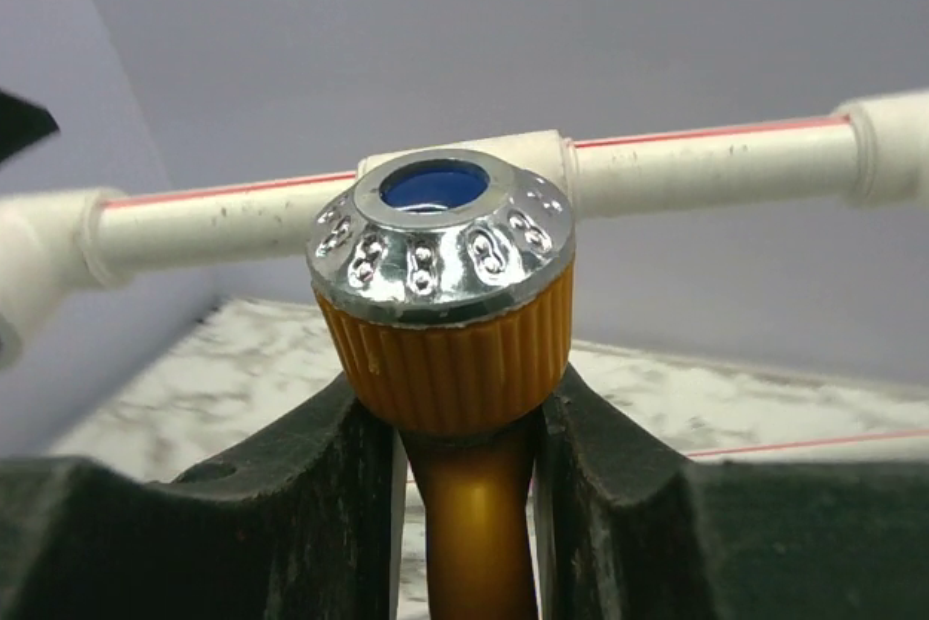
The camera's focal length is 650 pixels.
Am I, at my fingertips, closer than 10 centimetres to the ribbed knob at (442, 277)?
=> Yes
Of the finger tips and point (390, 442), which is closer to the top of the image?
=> The finger tips
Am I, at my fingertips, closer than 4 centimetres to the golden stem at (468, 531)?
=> No
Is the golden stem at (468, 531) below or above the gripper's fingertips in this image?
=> Below
